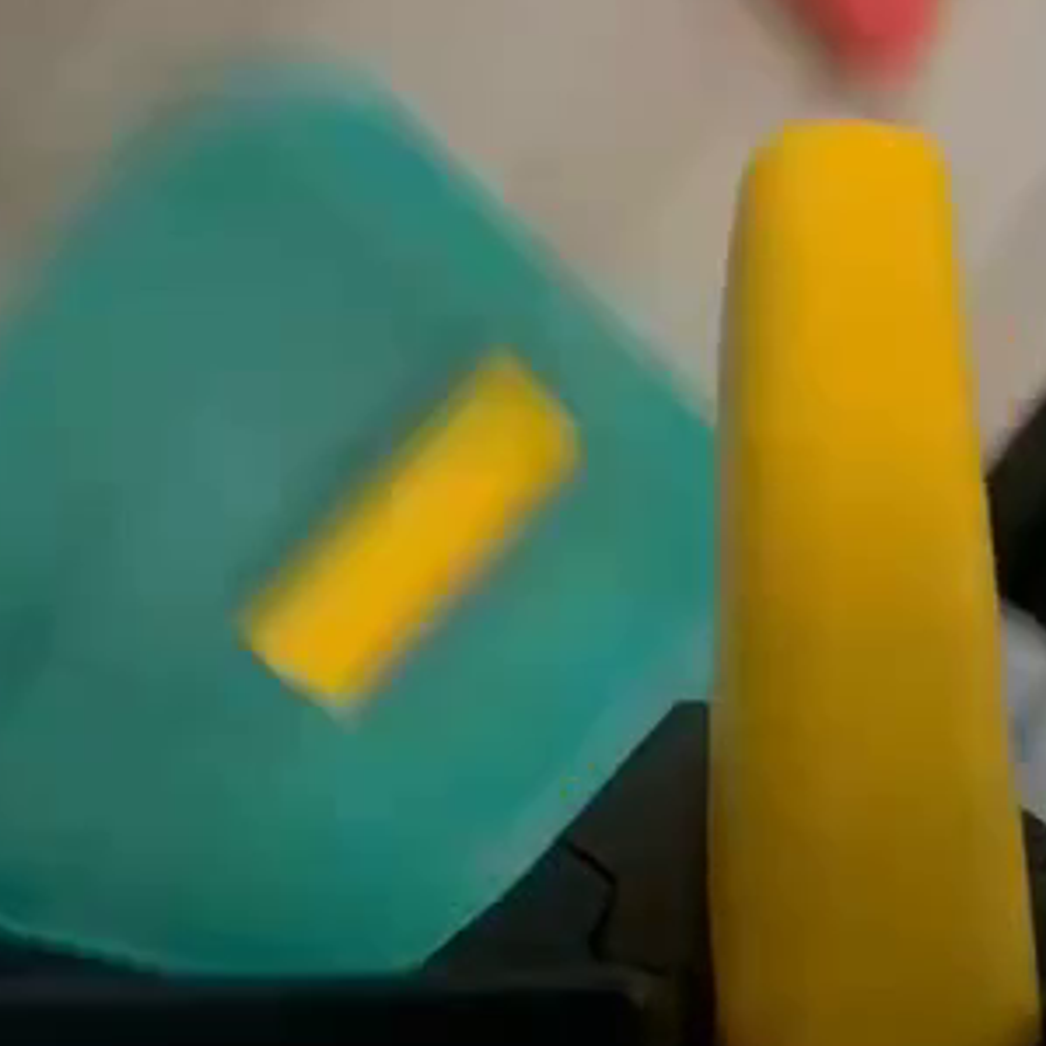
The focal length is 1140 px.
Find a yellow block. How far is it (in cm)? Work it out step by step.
Pixel: (358, 599)
Edges: (281, 676), (551, 397)
Apparent size = √((551 - 281)² + (676 - 397)²) = 388 px
Actual size ≈ 7.9 cm
Depth = focal length × actual size / apparent size = 1140 × 7.9 / 388 = 23.2 cm
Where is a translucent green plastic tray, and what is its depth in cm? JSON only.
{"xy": [22, 760], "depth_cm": 22.4}
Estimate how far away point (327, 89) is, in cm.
19.7
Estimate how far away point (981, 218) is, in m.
0.288
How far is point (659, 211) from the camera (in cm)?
24.1
